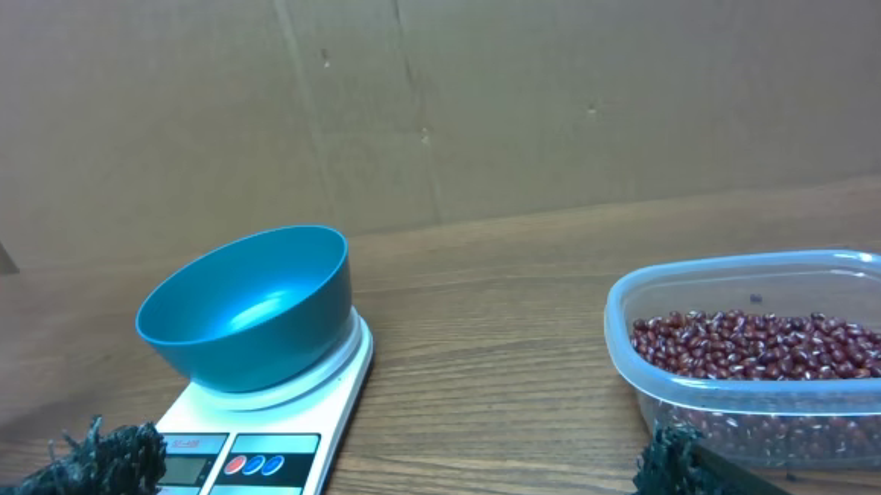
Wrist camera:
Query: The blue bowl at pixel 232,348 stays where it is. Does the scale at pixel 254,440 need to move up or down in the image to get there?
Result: Up.
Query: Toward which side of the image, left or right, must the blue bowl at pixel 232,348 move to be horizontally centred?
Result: Right.
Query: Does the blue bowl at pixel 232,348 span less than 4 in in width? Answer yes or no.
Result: No.
